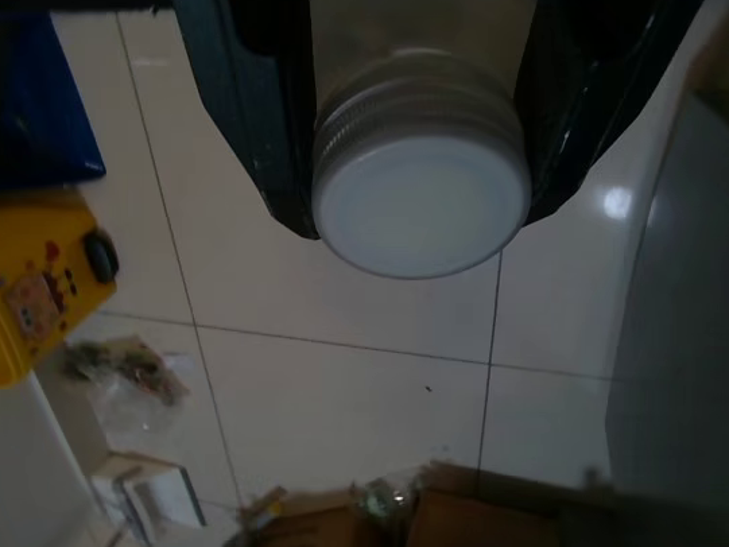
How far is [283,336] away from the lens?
1.039 m

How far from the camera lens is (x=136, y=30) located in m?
0.826

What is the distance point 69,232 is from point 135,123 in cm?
24.7

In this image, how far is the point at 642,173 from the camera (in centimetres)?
74.0

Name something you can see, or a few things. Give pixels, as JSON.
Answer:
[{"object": "clear bottle", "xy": [419, 187]}]

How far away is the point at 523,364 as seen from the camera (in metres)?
0.925

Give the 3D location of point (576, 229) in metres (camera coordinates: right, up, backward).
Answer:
(0.318, 0.066, -0.802)

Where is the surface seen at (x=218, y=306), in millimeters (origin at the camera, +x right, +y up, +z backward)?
(-286, -65, -1048)

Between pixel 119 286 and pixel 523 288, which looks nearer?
pixel 523 288

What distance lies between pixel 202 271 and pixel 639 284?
0.747 meters

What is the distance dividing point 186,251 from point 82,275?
0.668 ft

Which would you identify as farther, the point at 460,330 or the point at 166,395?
the point at 166,395

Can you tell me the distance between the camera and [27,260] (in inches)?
34.88

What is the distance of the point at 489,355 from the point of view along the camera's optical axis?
93.5cm

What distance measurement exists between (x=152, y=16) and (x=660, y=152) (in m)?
0.757

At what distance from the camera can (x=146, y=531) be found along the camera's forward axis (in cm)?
138.5

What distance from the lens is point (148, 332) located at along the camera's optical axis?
1.135 meters
